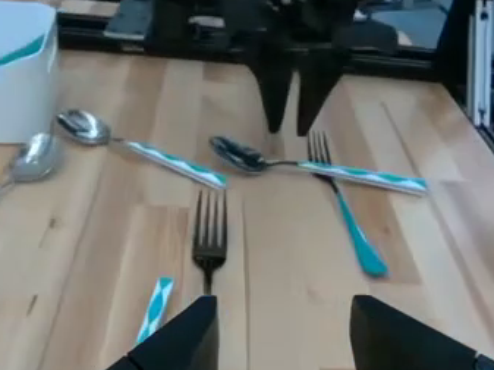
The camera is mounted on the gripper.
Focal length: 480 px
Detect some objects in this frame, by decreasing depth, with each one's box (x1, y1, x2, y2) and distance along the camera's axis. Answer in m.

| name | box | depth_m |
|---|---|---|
| spoon with patterned handle | [57, 110, 227, 189] | 0.439 |
| teal patterned utensil handle | [298, 162, 428, 195] | 0.436 |
| teal patterned utensil handle | [126, 141, 227, 189] | 0.413 |
| teal patterned utensil handle | [337, 192, 388, 278] | 0.359 |
| teal patterned utensil handle | [136, 278, 174, 344] | 0.311 |

